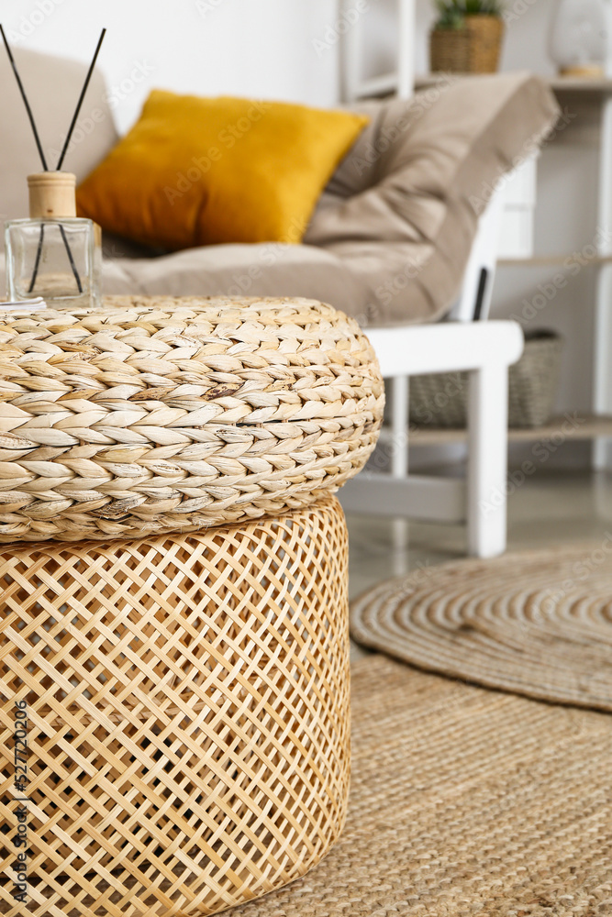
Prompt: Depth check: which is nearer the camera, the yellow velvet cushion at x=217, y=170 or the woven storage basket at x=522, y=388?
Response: the yellow velvet cushion

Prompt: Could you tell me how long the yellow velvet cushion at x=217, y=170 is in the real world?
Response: 1.4ft

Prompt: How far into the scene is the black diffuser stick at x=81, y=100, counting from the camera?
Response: 4.5ft

